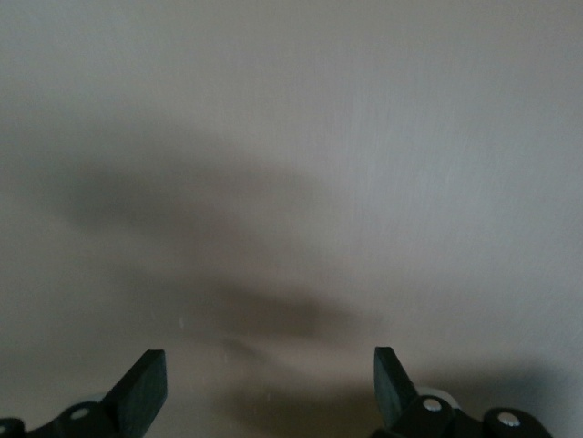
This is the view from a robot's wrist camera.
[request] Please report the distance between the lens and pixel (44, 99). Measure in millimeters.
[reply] Roughly 164 mm.
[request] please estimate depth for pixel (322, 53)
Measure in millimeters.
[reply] Roughly 164 mm.
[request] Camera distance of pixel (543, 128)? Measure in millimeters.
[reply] Roughly 173 mm.
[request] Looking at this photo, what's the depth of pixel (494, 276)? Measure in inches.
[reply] Roughly 7.3 in.
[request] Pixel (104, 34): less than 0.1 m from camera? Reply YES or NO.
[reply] NO.
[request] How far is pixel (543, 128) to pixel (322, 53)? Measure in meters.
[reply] Roughly 0.115 m.
